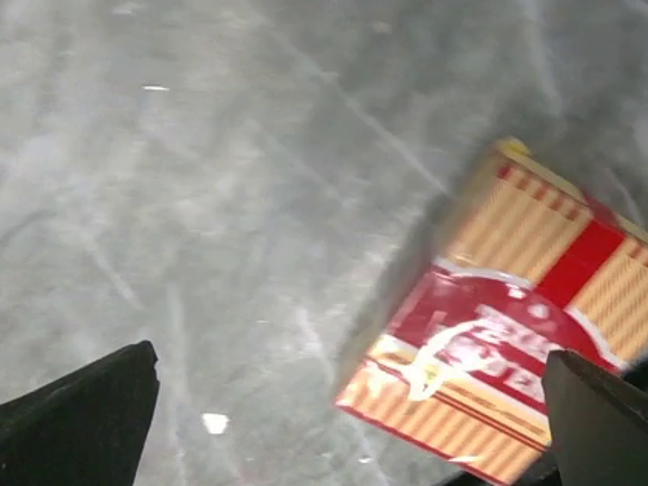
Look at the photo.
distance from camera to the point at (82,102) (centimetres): 19.1
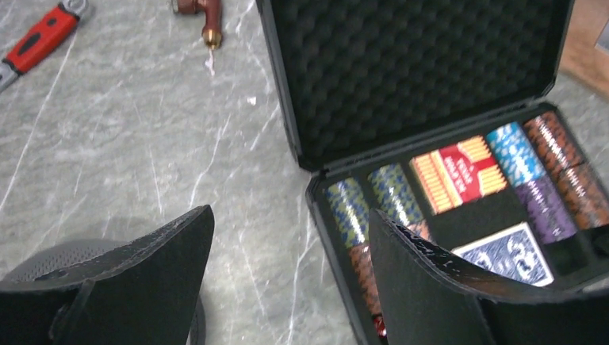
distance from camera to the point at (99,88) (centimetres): 44.8
